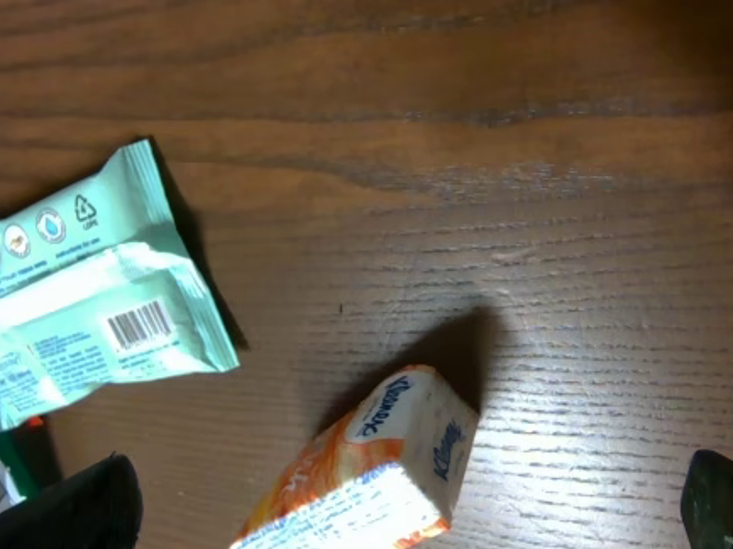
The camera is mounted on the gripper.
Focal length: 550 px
<question>Once the picture is given a quarter turn to the left, is the orange pocket tissue pack positioned lower or higher than the barcode?
A. higher B. lower</question>
<answer>A</answer>
<question>Was the camera aimed too far left to have the barcode centred?
A. no B. yes</question>
<answer>A</answer>
<question>Which side of the orange pocket tissue pack, left or right in the image, would need padding to protect it from a sideways knock against the teal packet at (77, 299)?
A. right B. left</question>
<answer>B</answer>
